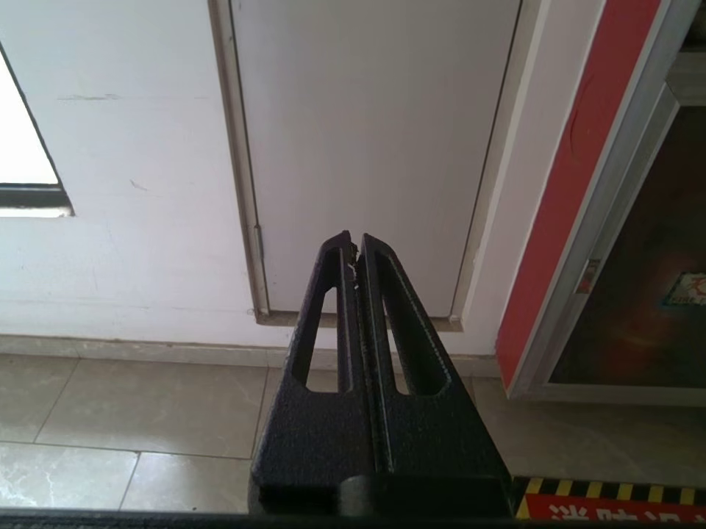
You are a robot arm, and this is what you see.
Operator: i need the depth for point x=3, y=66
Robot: about 94.7cm
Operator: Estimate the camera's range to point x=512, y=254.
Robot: about 114.8cm
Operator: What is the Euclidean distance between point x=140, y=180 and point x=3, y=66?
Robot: about 35.9cm
